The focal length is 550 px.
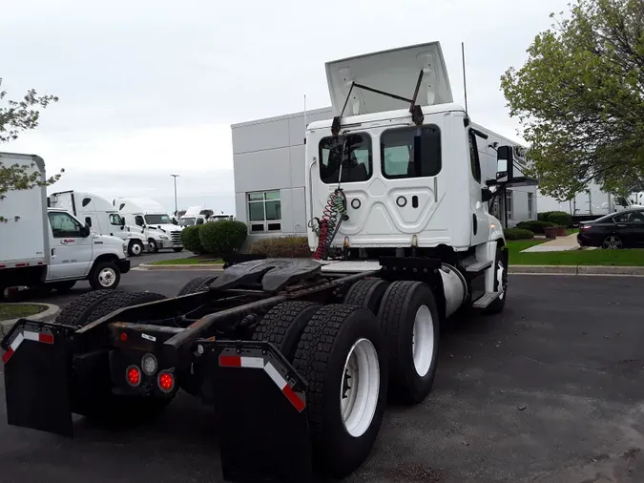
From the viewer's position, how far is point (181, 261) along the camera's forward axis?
20.5m

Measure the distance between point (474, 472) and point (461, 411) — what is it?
103 cm

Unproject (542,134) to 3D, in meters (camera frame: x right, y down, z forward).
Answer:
(5.64, -2.75, 14.19)

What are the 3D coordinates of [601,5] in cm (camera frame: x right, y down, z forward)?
(656, -554, 1301)

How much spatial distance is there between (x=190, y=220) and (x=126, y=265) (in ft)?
82.5

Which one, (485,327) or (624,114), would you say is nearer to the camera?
(485,327)

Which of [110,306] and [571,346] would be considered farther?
[571,346]

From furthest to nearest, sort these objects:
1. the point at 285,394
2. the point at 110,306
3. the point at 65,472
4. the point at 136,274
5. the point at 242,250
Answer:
the point at 242,250 → the point at 136,274 → the point at 110,306 → the point at 65,472 → the point at 285,394

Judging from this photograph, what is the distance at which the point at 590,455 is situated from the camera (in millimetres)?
3629

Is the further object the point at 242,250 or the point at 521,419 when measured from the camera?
the point at 242,250

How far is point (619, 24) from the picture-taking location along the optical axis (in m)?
12.9

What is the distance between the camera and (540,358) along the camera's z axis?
19.5 feet

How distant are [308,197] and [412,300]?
283 cm

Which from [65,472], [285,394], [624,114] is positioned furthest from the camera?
[624,114]

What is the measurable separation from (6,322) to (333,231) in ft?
16.3

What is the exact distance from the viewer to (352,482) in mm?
3338

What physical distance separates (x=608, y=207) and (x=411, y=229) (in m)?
37.2

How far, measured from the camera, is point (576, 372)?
213 inches

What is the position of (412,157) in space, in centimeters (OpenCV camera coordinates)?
(106, -97, 646)

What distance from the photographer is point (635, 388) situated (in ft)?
16.1

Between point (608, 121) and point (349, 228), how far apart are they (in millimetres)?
9406

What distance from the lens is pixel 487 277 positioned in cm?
727

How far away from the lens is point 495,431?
4043 millimetres
